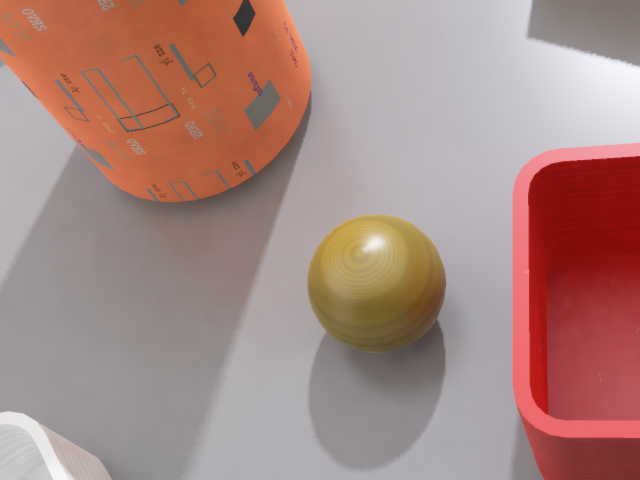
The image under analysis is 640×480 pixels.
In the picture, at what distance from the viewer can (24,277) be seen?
359mm

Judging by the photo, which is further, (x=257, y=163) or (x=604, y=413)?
(x=257, y=163)

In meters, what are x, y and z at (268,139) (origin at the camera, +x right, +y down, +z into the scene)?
(-0.017, -0.033, 0.338)

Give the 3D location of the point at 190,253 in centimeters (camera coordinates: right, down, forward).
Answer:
(-4.3, 0.4, 34.5)

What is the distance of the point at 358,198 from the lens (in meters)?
0.337

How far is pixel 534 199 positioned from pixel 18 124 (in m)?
0.214

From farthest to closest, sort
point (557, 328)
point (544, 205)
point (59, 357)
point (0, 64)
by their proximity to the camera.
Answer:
point (0, 64) > point (59, 357) > point (557, 328) > point (544, 205)

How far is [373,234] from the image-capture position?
0.932 feet

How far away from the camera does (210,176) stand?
33.6 centimetres

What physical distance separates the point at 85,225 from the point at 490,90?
146 millimetres

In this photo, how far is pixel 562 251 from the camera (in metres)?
0.301

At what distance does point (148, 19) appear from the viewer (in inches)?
10.78

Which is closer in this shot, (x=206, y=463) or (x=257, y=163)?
(x=206, y=463)

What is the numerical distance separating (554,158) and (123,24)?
11.6 centimetres

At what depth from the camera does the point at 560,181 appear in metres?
0.266

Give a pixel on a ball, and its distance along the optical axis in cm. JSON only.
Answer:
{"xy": [376, 283], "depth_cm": 27.8}

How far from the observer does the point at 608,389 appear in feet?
0.930

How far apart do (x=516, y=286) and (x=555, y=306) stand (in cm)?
5.7
